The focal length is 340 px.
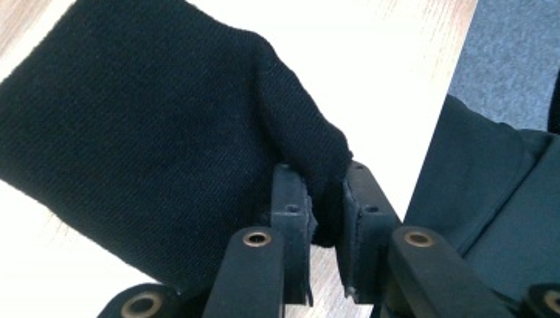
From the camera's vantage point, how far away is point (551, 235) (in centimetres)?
18.4

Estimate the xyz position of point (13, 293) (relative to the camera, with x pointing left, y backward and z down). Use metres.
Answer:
(0.091, -0.114, 0.046)

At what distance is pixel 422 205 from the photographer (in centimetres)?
19.5

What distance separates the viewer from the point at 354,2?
15.3 cm

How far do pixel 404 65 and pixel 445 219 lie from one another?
9.8cm

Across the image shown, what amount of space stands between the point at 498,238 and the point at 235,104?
177 mm

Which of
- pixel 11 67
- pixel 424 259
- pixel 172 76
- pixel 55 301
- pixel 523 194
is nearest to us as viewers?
pixel 424 259

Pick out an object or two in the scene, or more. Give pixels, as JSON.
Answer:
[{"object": "black folded cloth", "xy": [148, 137]}]

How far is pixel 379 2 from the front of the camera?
0.505ft

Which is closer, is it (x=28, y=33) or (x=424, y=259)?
(x=424, y=259)

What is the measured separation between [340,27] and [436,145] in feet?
0.330

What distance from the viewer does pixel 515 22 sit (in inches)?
33.67

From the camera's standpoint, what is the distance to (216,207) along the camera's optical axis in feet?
0.293

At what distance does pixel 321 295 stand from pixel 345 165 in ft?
0.176

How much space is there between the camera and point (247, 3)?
149 mm

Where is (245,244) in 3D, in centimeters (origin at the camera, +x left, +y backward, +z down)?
(0.7, -6.9, 1.8)

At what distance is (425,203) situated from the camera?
0.196 meters

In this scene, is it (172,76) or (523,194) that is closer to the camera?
(172,76)
